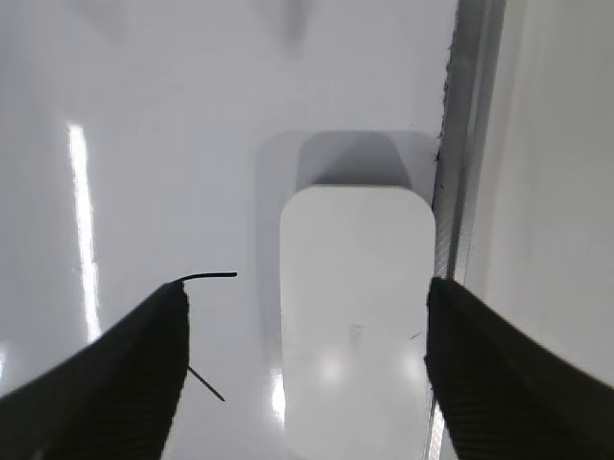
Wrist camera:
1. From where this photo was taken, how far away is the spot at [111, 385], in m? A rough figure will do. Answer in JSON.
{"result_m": 0.08}
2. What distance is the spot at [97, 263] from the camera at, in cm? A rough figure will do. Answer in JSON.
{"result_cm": 22}
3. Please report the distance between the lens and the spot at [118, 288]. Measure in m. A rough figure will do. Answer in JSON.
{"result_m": 0.23}
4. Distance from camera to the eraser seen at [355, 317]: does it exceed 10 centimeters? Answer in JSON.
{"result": true}
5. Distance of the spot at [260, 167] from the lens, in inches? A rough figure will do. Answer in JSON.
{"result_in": 8}
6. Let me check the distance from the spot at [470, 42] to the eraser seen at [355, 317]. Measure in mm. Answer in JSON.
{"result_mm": 116}
